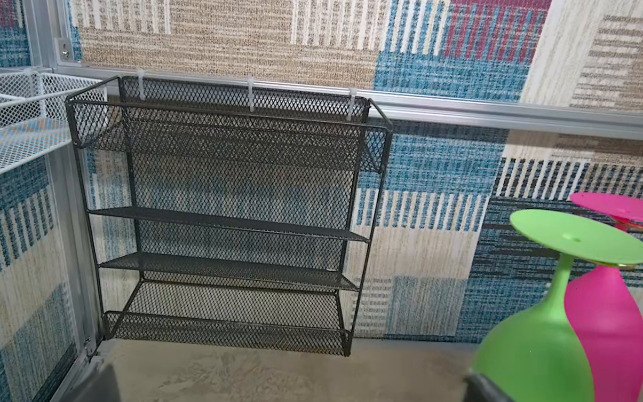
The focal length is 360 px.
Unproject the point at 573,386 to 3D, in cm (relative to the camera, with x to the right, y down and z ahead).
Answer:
(16.0, 11.1, 25.1)

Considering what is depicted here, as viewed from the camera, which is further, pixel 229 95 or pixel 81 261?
pixel 81 261

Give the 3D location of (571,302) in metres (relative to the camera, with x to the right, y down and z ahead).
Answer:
(0.217, 0.083, 0.340)

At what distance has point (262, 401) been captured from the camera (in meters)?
0.501

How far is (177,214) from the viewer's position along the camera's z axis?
0.510m

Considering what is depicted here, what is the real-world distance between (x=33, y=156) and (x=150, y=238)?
0.873 feet

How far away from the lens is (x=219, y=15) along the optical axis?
447mm

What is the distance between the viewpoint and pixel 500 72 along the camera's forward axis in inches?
20.47

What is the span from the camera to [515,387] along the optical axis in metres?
0.266

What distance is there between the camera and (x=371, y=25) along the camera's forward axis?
1.554ft

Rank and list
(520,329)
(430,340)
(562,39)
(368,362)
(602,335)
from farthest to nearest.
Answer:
(430,340), (368,362), (562,39), (602,335), (520,329)

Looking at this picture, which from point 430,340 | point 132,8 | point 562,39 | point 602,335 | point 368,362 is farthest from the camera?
point 430,340

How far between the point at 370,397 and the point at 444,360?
157 mm

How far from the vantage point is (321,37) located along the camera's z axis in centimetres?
47.2

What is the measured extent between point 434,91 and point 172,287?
0.479 m

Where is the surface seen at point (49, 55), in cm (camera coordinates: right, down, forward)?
(-34.4, -17.2, 41.7)

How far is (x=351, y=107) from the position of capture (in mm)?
466

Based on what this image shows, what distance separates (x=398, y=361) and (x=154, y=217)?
435 mm

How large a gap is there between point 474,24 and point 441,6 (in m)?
0.052

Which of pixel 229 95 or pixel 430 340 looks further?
pixel 430 340

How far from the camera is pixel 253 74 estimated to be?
48.1cm

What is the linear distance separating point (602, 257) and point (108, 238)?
574 millimetres

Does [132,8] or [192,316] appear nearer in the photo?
[132,8]
